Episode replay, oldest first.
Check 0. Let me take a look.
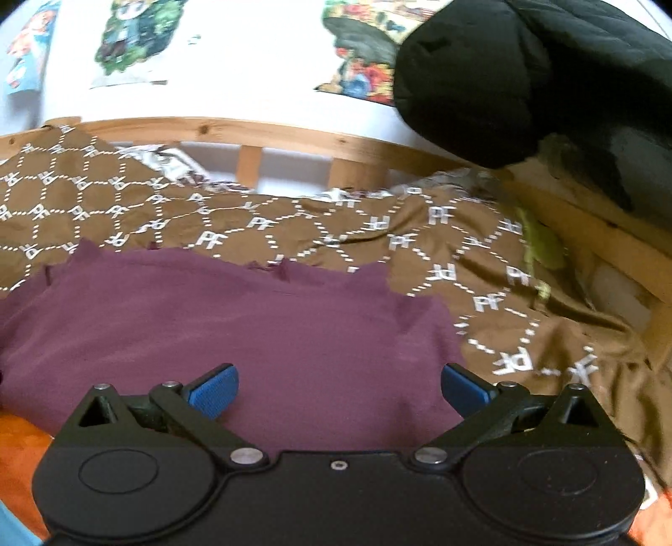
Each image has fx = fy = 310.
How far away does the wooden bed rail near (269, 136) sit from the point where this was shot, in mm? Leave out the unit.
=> 569
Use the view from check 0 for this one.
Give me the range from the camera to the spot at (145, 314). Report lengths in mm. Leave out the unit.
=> 240
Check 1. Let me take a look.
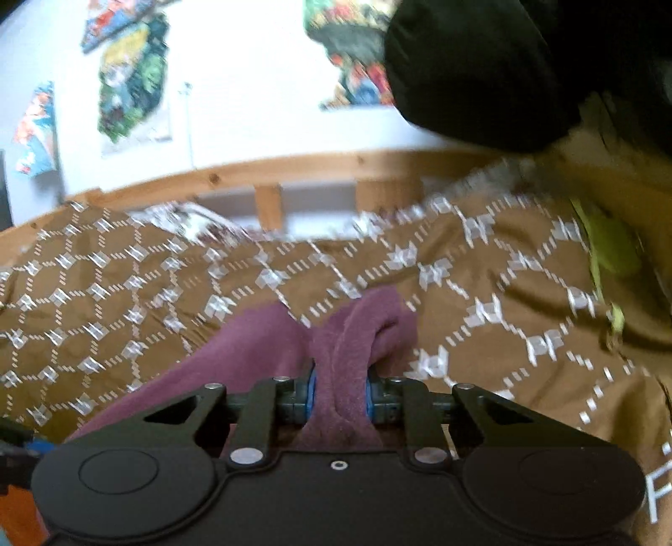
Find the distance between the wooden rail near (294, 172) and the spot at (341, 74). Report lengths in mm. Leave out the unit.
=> 230
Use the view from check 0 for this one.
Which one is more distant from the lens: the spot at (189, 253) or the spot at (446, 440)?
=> spot at (189, 253)
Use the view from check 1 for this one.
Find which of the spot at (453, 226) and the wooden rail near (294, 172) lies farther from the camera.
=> wooden rail near (294, 172)
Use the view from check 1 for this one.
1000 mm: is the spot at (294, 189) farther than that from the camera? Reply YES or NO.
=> NO
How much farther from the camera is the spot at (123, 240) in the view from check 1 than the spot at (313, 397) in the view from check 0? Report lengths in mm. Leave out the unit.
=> 260
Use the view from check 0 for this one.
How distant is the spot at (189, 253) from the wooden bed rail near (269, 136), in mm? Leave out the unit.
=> 361
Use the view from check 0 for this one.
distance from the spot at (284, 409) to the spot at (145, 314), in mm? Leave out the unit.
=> 153
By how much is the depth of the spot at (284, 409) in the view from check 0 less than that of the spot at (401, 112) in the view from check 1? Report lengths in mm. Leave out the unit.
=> 128
